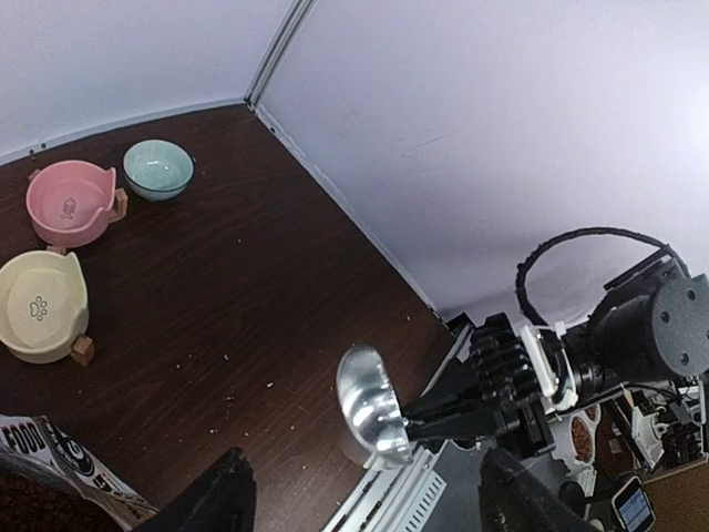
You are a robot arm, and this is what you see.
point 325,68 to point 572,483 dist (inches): 42
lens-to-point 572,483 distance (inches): 26
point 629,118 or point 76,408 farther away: point 629,118
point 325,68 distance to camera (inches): 27
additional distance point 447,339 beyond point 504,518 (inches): 25
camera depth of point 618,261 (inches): 22
